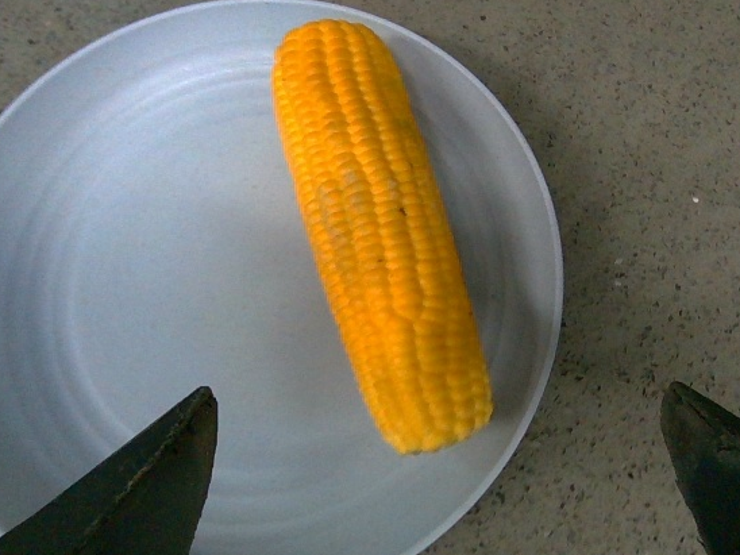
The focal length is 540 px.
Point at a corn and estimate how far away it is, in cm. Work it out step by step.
Location: (378, 231)
Edge pixels: (315, 22), (444, 446)
Span in the image = sqrt((444 - 315)**2 + (446 - 22)**2) = 443 px
Physical span ~ 15.1 cm
Distance from the camera = focal length * physical span / span in the image = 540 * 15.1 / 443 = 18.4 cm
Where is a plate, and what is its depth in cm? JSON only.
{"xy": [137, 328], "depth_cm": 20.4}
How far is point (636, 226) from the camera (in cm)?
22.6
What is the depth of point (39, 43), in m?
0.25
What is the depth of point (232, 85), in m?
0.23
